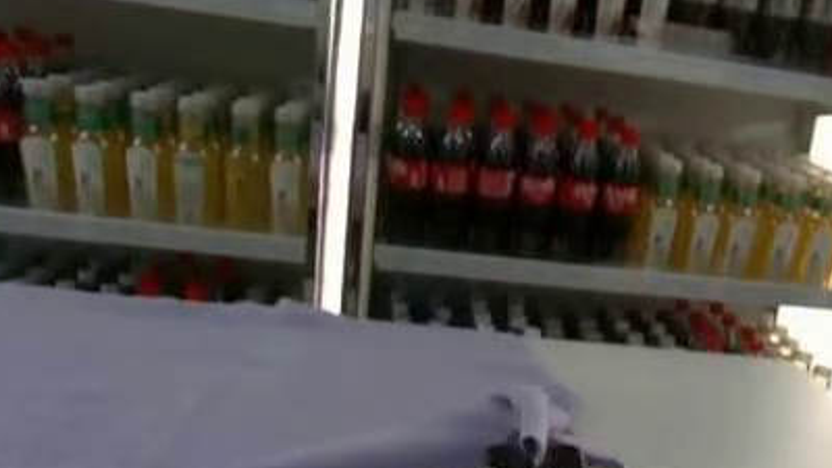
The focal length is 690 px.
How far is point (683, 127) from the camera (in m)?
1.492
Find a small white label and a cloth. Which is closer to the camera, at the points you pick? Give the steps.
Small white label: at (140, 159), depth: about 104.9 cm
Cloth: at (57, 412), depth: about 40.7 cm
Depths: 40.7 < 104.9
Closer to the camera: cloth
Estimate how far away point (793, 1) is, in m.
1.120
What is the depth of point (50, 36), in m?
1.163
